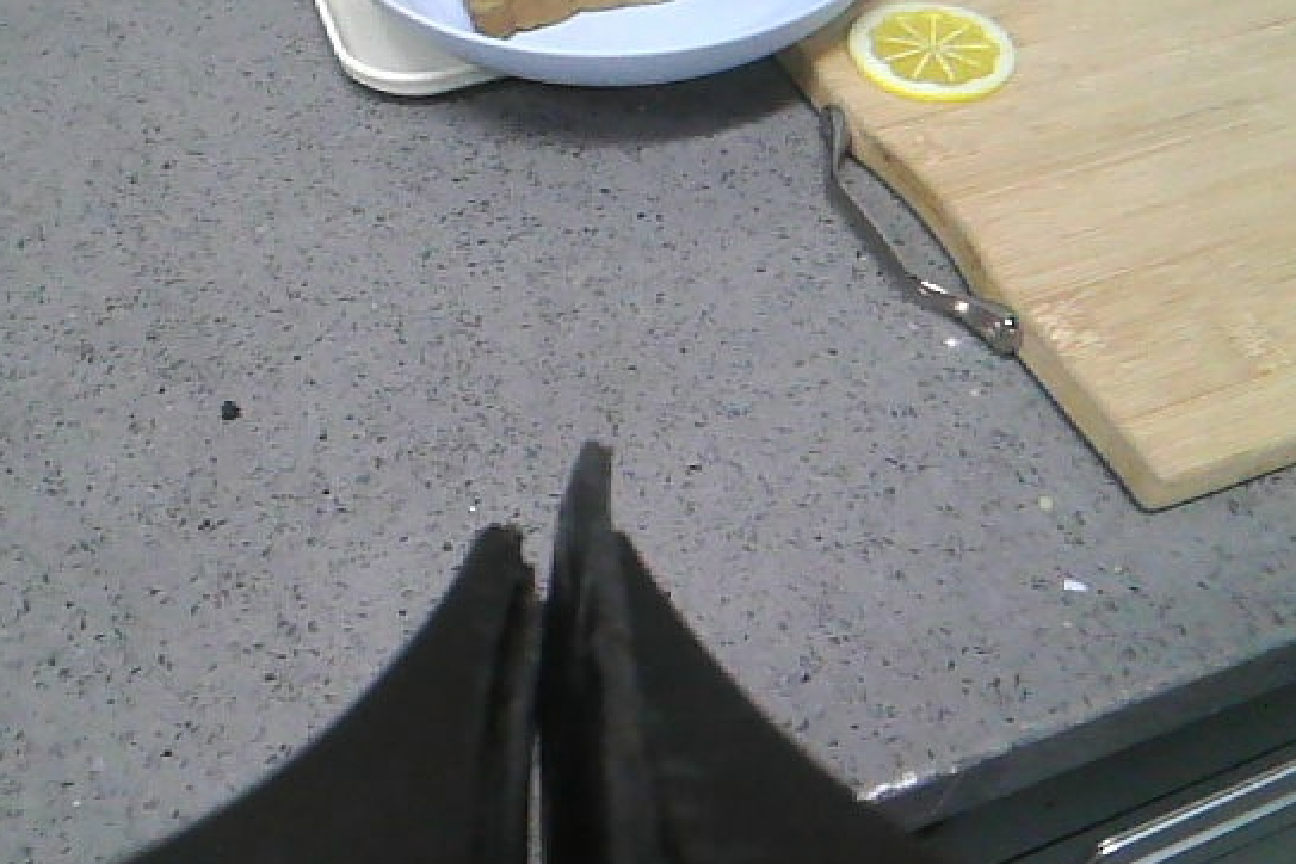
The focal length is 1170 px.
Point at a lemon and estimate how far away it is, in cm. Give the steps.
Pixel: (924, 51)
Opposite edges: (850, 52), (1013, 52)
Apparent size = 1013 - 850 = 163 px
Actual size ≈ 6.0 cm
Distance from the camera = focal length * actual size / apparent size = 1170 * 6.0 / 163 = 43.1 cm
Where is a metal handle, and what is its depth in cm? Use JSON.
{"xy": [994, 321], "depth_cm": 35.4}
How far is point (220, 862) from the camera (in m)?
0.061
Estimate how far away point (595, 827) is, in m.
0.081
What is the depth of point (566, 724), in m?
0.101
